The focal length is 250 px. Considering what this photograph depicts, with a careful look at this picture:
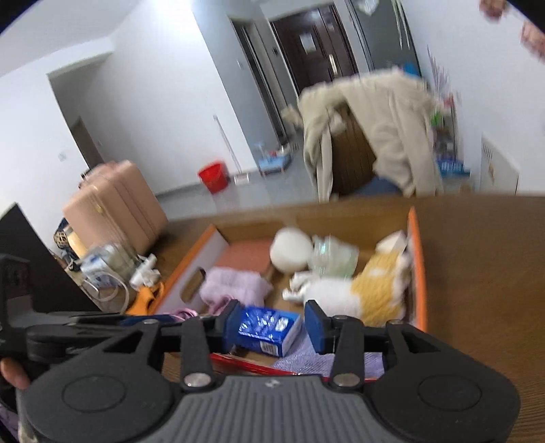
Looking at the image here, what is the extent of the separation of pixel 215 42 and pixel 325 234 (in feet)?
9.29

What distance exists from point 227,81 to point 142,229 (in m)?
2.41

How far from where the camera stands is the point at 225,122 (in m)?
2.50

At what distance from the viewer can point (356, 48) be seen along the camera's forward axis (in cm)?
299.8

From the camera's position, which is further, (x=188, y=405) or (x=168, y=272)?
(x=168, y=272)

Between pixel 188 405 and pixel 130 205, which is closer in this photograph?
pixel 188 405

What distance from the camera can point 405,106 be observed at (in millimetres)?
681

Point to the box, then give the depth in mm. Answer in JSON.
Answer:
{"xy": [417, 272], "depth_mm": 222}

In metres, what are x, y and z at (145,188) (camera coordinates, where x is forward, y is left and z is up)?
(0.585, 0.332, 0.152)

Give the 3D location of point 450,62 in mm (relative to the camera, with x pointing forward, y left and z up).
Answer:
(944, -1075, 1124)

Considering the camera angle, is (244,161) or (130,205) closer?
(130,205)

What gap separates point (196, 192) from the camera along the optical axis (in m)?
3.17

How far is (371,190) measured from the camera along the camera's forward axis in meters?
0.81

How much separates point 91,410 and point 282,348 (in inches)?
9.09

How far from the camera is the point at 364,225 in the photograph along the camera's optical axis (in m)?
0.34

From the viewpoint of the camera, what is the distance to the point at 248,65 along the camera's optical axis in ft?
8.67

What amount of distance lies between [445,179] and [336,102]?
89.7 cm

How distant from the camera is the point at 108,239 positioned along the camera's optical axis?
1.795ft
